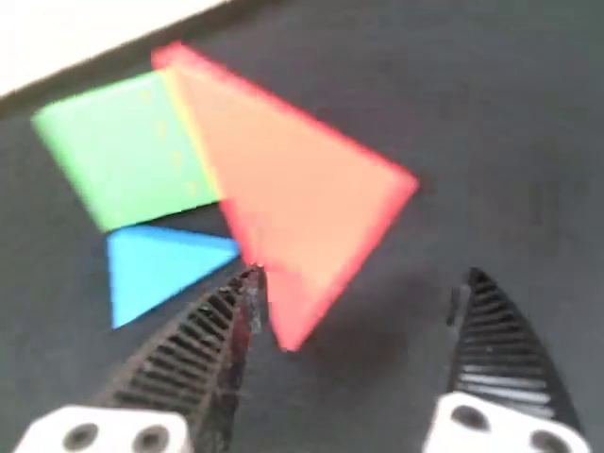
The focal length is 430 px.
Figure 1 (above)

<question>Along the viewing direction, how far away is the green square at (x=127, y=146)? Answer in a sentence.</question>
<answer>The green square at (x=127, y=146) is at a depth of 11.7 centimetres.</answer>
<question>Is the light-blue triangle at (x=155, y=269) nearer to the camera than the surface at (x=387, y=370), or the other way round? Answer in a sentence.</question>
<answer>Between the surface at (x=387, y=370) and the light-blue triangle at (x=155, y=269), the lens is nearest to the light-blue triangle at (x=155, y=269).</answer>
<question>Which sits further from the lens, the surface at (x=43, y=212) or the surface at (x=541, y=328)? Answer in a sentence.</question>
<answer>Comparing the surface at (x=43, y=212) and the surface at (x=541, y=328), the more distant object is the surface at (x=541, y=328).</answer>
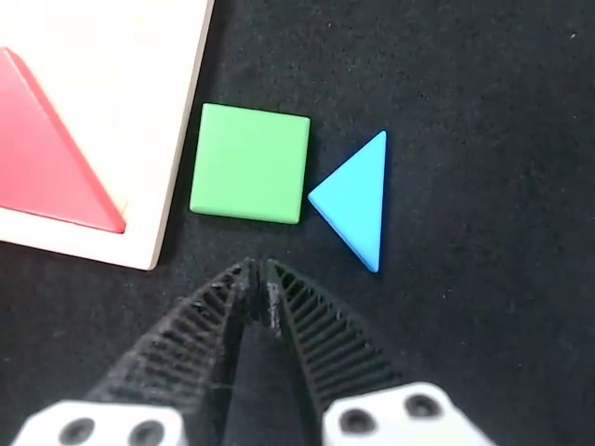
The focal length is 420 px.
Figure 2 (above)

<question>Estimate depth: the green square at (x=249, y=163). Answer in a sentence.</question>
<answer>The range from the camera to the green square at (x=249, y=163) is 14.2 centimetres.</answer>
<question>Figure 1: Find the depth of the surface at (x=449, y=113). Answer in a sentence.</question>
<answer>The surface at (x=449, y=113) lies at roughly 12.4 centimetres from the camera.</answer>
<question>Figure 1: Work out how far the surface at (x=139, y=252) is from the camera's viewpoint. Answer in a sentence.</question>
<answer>Judging by eye, the surface at (x=139, y=252) is 13.0 centimetres from the camera.</answer>
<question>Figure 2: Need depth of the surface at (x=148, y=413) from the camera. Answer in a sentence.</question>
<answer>The picture puts the surface at (x=148, y=413) at a depth of 7.5 centimetres.</answer>
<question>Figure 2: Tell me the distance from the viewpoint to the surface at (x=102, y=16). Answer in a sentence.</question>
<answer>The range from the camera to the surface at (x=102, y=16) is 14.9 centimetres.</answer>
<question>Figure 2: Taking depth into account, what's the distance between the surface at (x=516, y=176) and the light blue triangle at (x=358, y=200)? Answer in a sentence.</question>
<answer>Taking depth into account, the surface at (x=516, y=176) and the light blue triangle at (x=358, y=200) are 6.3 centimetres apart.</answer>
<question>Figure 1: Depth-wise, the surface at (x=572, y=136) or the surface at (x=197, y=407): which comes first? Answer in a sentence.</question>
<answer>Looking at the surface at (x=572, y=136) and the surface at (x=197, y=407), the camera sits closer to the surface at (x=197, y=407).</answer>
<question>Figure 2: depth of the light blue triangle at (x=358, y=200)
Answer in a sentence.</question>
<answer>The light blue triangle at (x=358, y=200) lies at roughly 14.5 centimetres from the camera.</answer>
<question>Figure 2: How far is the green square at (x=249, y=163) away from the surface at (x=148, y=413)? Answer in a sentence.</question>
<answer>The green square at (x=249, y=163) and the surface at (x=148, y=413) sit about 8.6 centimetres from each other.</answer>
